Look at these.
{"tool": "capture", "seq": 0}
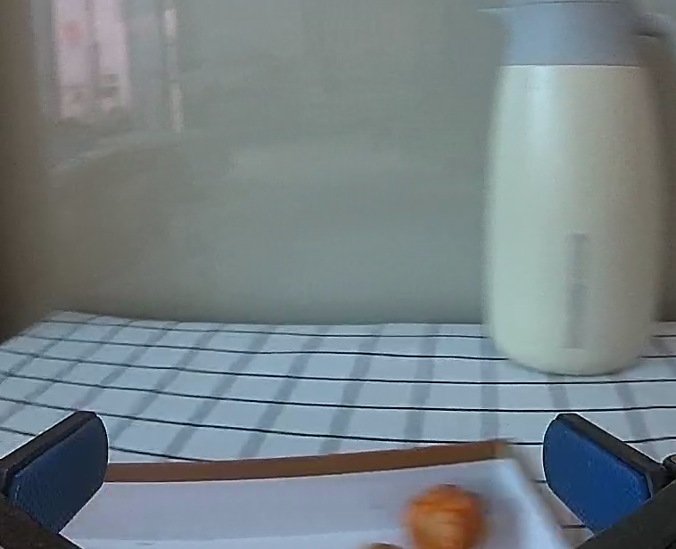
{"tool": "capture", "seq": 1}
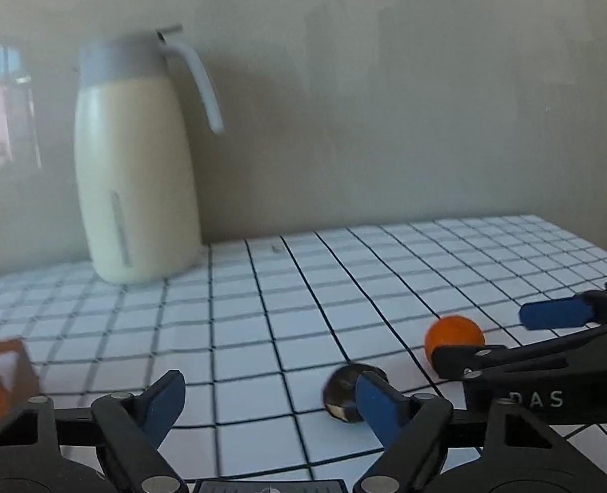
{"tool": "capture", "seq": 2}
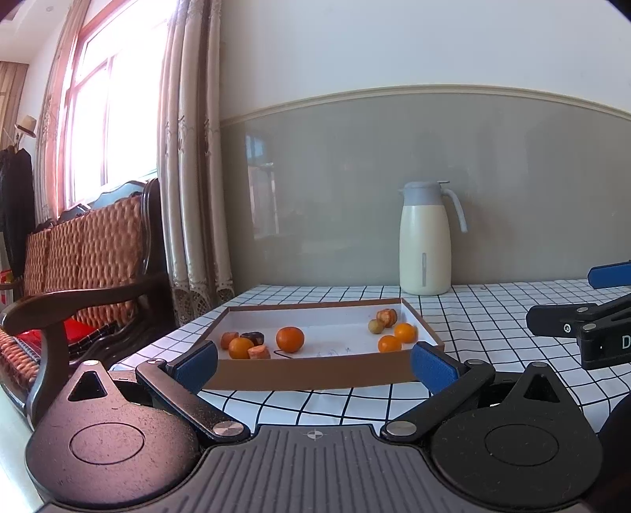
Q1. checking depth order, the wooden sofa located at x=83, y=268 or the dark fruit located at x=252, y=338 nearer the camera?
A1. The dark fruit

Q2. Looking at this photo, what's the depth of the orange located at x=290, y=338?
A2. 427 millimetres

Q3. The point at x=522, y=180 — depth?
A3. 642 millimetres

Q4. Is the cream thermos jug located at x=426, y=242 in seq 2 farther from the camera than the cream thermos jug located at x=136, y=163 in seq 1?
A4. Yep

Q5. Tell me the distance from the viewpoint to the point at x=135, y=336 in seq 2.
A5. 788 millimetres

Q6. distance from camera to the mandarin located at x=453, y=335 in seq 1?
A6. 222 millimetres

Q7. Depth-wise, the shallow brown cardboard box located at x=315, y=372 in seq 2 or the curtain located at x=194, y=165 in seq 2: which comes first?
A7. The shallow brown cardboard box

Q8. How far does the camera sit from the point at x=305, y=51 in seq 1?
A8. 444 millimetres

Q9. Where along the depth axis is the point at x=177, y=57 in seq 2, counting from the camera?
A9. 710 millimetres

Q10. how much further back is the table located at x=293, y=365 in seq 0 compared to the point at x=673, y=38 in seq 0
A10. 103 millimetres

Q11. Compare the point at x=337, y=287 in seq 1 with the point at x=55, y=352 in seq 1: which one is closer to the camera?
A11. The point at x=55, y=352 in seq 1

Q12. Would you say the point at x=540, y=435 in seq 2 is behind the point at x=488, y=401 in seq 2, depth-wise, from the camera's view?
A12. Nope

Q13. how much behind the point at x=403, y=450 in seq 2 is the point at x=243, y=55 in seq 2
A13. 757 millimetres

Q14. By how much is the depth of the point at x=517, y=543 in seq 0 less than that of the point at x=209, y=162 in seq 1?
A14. 189 millimetres

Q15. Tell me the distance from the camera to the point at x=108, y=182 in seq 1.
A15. 326 millimetres

